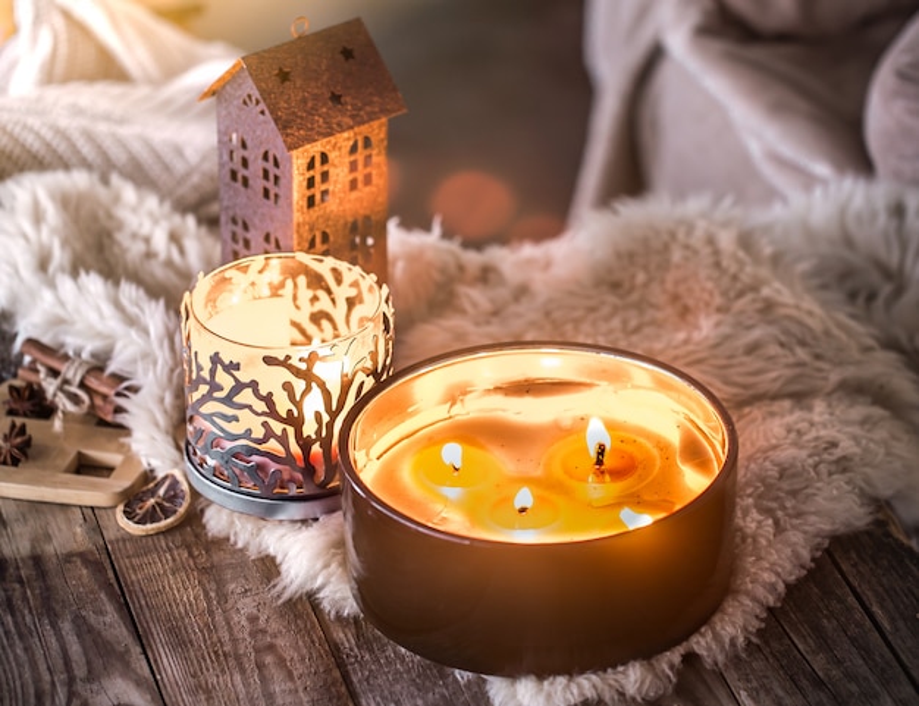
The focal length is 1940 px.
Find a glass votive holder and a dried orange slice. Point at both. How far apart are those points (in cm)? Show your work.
Glass votive holder: pixel (279, 379), depth ≈ 100.2 cm
Dried orange slice: pixel (156, 505), depth ≈ 103.3 cm
Offset across the image ≈ 9.6 cm
Depth offset = 103.3 − 100.2 = 3.1 cm
Total distance = √(offset across the image² + depth offset²) = √(9.6² + 3.1²) = 10.1 cm
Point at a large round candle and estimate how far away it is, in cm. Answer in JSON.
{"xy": [539, 508], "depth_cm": 94.8}
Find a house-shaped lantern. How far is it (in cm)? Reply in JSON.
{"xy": [307, 148], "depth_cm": 105.4}
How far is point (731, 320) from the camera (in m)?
1.14
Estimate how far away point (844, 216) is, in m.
1.23
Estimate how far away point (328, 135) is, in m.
1.06
